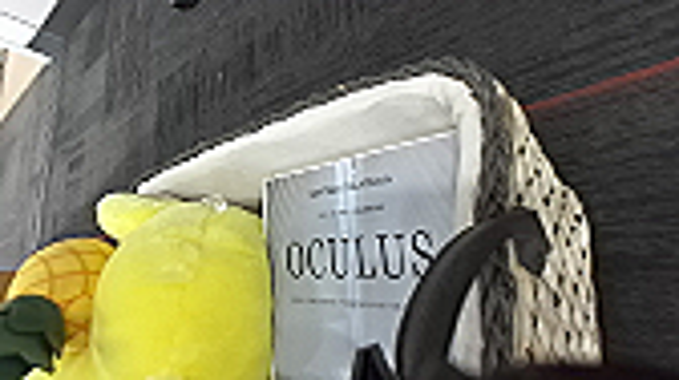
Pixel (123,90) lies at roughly 106.1 cm from the camera.
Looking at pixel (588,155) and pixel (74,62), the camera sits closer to pixel (588,155).
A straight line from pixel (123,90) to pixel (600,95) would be 116.3 cm long.
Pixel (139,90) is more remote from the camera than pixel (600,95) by 65.3 cm.
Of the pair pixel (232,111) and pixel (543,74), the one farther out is pixel (232,111).
